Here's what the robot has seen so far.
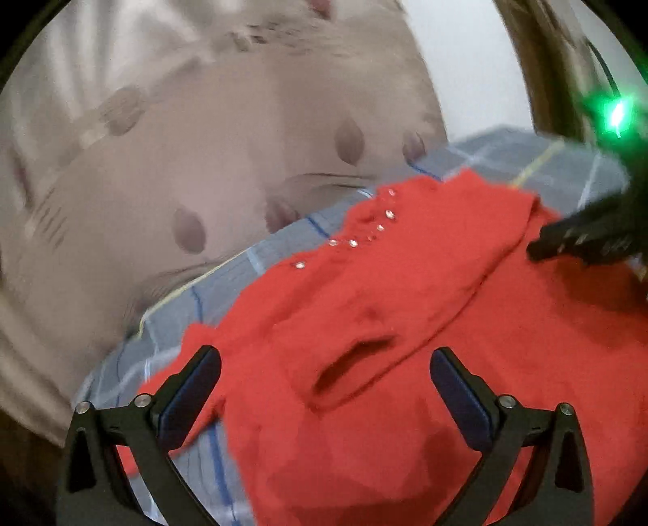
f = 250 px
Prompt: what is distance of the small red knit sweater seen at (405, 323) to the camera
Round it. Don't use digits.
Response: eighteen centimetres

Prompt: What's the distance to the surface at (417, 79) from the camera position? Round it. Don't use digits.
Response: thirty-four centimetres

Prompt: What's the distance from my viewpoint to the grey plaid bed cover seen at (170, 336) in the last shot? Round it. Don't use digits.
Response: thirty-one centimetres

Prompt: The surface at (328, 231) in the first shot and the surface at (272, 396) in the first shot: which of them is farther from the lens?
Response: the surface at (328, 231) in the first shot

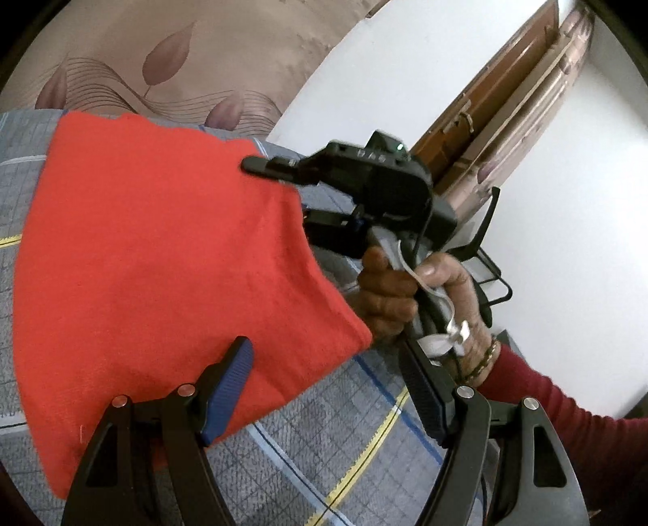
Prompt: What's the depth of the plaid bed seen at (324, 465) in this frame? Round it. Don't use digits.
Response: eleven centimetres

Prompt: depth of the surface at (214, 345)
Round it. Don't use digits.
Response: eleven centimetres

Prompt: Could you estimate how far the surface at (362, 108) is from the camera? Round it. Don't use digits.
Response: forty-six centimetres

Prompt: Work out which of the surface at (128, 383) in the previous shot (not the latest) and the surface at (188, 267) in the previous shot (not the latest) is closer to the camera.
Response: the surface at (128, 383) in the previous shot (not the latest)

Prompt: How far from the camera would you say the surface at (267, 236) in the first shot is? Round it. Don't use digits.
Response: forty centimetres

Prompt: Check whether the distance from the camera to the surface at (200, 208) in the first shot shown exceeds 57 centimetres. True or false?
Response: false

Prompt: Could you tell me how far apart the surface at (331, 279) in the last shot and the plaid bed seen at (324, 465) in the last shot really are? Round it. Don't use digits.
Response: seventeen centimetres

